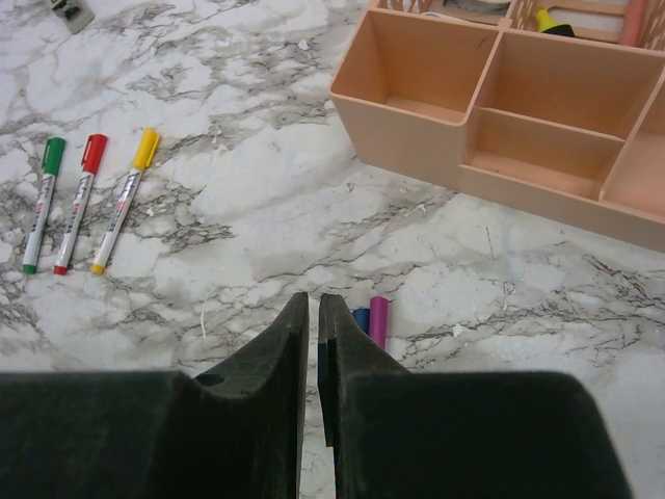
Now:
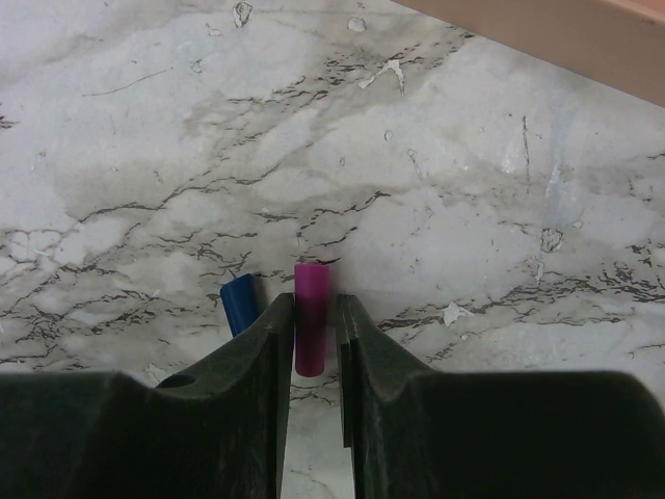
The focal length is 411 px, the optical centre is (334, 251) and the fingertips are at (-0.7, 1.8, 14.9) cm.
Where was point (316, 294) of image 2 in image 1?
[380, 318]
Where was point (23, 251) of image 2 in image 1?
[226, 297]
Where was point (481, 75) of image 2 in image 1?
[463, 209]
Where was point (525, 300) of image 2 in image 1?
[498, 322]
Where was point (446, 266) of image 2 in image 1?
[452, 303]
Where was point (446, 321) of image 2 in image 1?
[454, 334]
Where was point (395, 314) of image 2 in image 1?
[425, 330]
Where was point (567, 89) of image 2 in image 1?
[507, 215]
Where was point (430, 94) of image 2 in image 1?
[439, 218]
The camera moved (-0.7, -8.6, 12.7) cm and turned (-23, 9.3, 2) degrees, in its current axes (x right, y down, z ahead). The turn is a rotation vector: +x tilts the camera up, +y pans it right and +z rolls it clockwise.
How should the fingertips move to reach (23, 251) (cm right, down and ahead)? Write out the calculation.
Match in image 1: (226, 297)
Lens distortion: small
With the camera's turn undone = (226, 297) rotated by (23, -9.3, -2) degrees = (143, 131)
Parallax in x = 143 - 23 = 120 px
Pixels from centre = 143 - 334 = -191 px
Depth = (focal length × move right - pixels from centre × move ahead) / parallax = (411 × (-0.7) - (-191) × 12.7) / 120 = (-287.7 - (-2425.7)) / 120 = 2138 / 120 = 17.8 cm
Right of the camera ≈ -13.7 cm
Down from the camera ≈ 0.0 cm
From the fingertips = (right, down, depth) - fingertips = (-13.7, 0.0, 17.8) - (-0.7, 1.8, 14.9) = (-13.0, -1.8, 2.9) cm
Would closing now pinch that exact spot? no
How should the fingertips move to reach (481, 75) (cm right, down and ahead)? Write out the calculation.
Match in image 1: (463, 209)
Lens distortion: small
With the camera's turn undone = (463, 209) rotated by (23, -9.3, -2) degrees = (399, 26)
Parallax in x = 399 - 481 = -82 px
Pixels from centre = 399 - 334 = 65 px
Depth = (focal length × move right - pixels from centre × move ahead) / parallax = (411 × (-0.7) - 65 × 12.7) / (-82) = (-287.7 - 825.5) / (-82) = -1113.2 / (-82) = 13.6 cm
Right of the camera = (x - centre x) × depth / focal length = (481 - 334) × 13.6 / 411 = 4.9 cm
Down from the camera = (y - centre y) × depth / focal length = (75 - 251) × 13.6 / 411 = -5.8 cm
From the fingertips = (right, down, depth) - fingertips = (4.9, -5.8, 13.6) - (-0.7, 1.8, 14.9) = (5.6, -7.6, -1.3) cm
Would closing now pinch that exact spot? no
